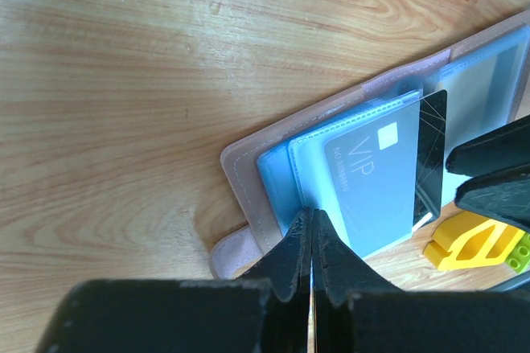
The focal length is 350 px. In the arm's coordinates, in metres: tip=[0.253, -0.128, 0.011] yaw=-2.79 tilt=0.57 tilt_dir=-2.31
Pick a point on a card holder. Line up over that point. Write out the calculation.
Card holder: at (240, 176)
Spot straight below the gripper: (302, 204)
Gap right in the image ≈ -0.027 m
Gap up in the image ≈ 0.028 m
Image right, in the arm's axes = (cos(yaw), sin(yaw)) = (cos(-2.79), sin(-2.79)) = (-0.939, -0.344)
Image up, in the arm's axes = (-sin(yaw), cos(yaw)) = (0.344, -0.939)
Move = gap right × image right + gap up × image up = -0.027 × (-0.939, -0.344) + 0.028 × (0.344, -0.939) = (0.035, -0.017) m
Goal = tip + move = (0.253, -0.128) + (0.035, -0.017) = (0.288, -0.145) m
Length of the move = √(0.035² + (-0.017)²) = 0.039 m
Lined up before the move (within 0.02 m)? 0.039 ≥ 0.02, so no
